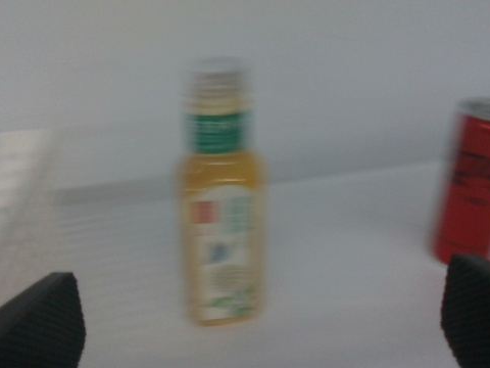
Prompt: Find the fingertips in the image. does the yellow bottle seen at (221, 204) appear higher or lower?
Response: The yellow bottle seen at (221, 204) is higher in the image.

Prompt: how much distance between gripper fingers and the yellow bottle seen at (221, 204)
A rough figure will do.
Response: 19 cm, roughly.

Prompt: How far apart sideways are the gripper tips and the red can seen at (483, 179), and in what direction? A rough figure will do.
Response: About 18 cm right.

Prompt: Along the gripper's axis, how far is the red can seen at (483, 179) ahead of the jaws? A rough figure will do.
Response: 23 cm or so.

